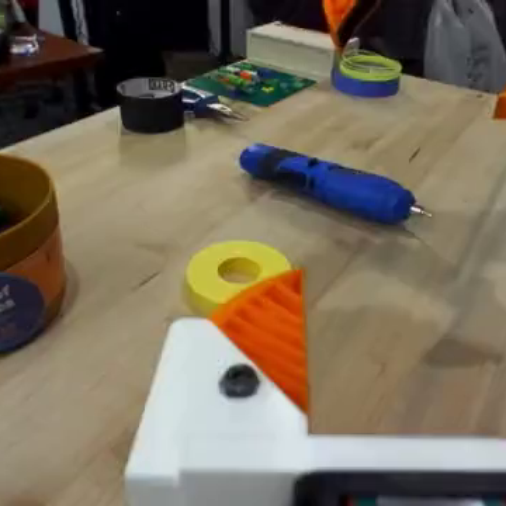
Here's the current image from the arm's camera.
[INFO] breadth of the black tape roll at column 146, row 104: 8.2 centimeters
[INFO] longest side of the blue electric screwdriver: 22.0 centimeters
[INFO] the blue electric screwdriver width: 4.3 centimeters
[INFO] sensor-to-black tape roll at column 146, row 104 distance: 66.5 centimeters
